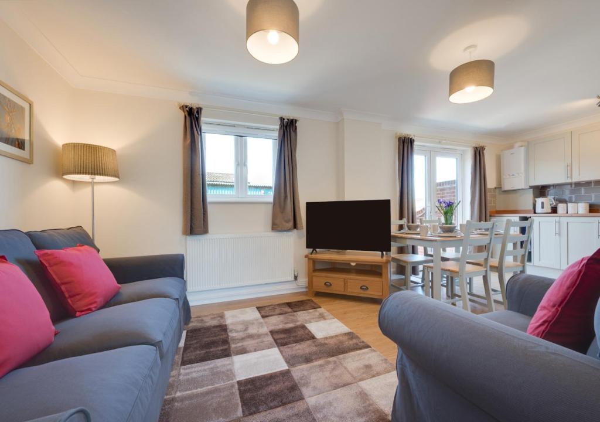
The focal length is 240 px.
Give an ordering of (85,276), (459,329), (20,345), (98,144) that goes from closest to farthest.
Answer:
1. (459,329)
2. (20,345)
3. (85,276)
4. (98,144)

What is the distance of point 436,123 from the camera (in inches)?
159

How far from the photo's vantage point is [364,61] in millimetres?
2330

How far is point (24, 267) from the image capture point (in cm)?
125

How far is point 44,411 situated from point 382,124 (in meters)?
4.23

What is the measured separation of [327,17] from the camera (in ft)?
5.88

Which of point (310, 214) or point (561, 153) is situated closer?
point (310, 214)

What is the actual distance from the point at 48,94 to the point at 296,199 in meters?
2.65

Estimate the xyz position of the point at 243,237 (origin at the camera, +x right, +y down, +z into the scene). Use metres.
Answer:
(-0.72, 0.33, 3.07)

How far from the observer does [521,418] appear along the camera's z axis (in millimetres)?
508

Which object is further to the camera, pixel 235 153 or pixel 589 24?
pixel 235 153

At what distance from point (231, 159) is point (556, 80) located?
3831mm

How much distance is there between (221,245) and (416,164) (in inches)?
140

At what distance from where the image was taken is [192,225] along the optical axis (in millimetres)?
2830

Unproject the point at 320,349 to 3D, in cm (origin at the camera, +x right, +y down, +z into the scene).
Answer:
(16, 107, 187)

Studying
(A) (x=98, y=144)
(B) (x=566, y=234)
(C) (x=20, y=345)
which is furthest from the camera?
(B) (x=566, y=234)

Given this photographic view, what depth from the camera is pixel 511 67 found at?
2.39m

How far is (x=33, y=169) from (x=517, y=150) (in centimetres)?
678

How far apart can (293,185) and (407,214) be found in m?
1.91

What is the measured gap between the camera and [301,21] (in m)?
1.83

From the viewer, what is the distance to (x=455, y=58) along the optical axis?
2.27 metres

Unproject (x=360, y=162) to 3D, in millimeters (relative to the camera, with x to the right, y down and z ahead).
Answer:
(886, -722, 3566)

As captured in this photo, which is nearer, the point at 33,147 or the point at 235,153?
the point at 33,147
